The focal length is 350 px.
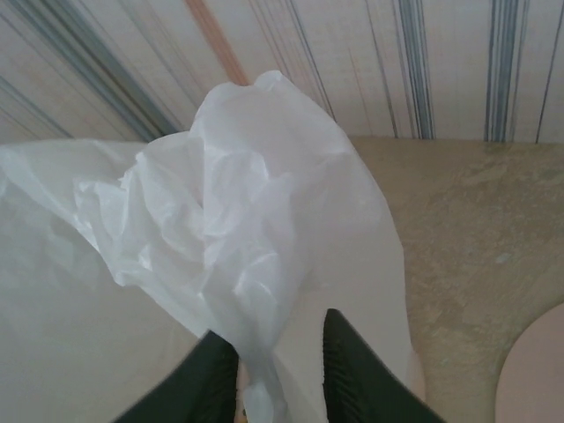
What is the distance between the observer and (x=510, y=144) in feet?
1.341

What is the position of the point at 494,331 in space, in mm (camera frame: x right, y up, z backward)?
(194, -110, -310)

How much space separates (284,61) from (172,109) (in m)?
0.326

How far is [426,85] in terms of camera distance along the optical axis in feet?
1.313

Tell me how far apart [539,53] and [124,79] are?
65.0cm

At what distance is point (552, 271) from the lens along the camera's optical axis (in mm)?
318

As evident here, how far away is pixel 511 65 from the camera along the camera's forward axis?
0.340 m

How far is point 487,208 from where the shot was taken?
0.377 meters

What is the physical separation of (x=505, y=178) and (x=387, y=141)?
0.158 metres

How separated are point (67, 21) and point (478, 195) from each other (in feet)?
2.244

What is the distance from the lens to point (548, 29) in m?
0.302

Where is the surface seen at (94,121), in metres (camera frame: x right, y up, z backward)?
(-0.357, 0.170, -0.665)

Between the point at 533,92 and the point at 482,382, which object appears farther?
the point at 533,92

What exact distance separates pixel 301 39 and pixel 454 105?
199 mm

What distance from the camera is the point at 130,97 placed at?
69.5 centimetres

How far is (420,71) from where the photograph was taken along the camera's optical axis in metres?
0.389

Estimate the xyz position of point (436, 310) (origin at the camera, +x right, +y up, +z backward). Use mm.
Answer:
(154, -100, -340)

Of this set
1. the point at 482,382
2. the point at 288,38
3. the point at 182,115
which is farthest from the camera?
the point at 182,115

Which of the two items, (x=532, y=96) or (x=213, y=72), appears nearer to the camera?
(x=532, y=96)

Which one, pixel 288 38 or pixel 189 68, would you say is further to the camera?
pixel 189 68

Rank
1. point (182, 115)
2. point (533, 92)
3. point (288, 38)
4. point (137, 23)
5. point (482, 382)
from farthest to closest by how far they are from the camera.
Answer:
point (182, 115) > point (137, 23) > point (288, 38) > point (533, 92) > point (482, 382)

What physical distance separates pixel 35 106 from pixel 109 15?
201 mm

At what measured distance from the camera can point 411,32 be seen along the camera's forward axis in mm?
357
